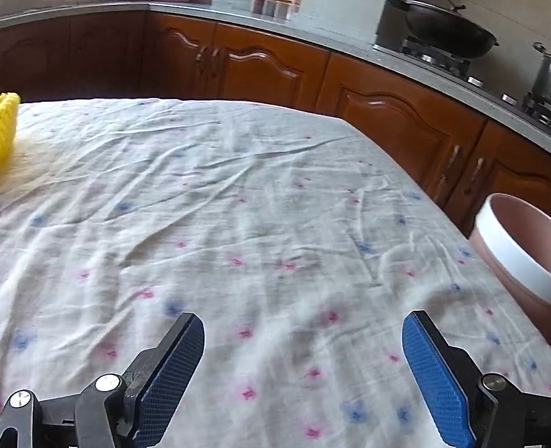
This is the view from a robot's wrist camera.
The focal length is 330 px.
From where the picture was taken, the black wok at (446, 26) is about 76.0 centimeters away.
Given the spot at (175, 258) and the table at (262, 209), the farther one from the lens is the table at (262, 209).
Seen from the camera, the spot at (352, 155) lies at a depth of 40.1 centimeters.
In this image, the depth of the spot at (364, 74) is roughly 79.6 centimeters.
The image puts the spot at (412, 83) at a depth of 73.1 centimeters.
